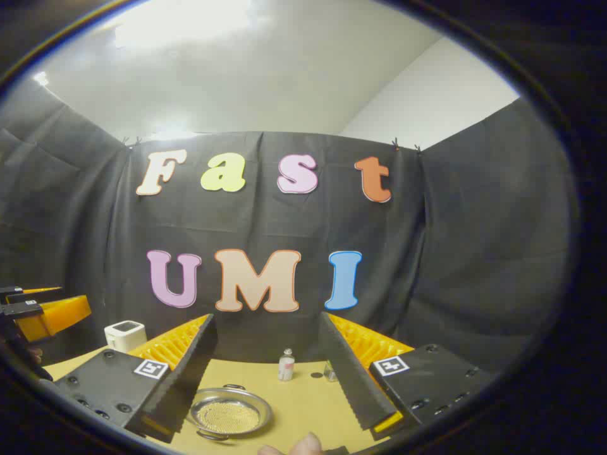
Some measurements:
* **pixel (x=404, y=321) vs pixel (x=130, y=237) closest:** pixel (x=130, y=237)
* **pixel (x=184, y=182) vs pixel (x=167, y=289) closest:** pixel (x=167, y=289)
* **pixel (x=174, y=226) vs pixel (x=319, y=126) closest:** pixel (x=174, y=226)
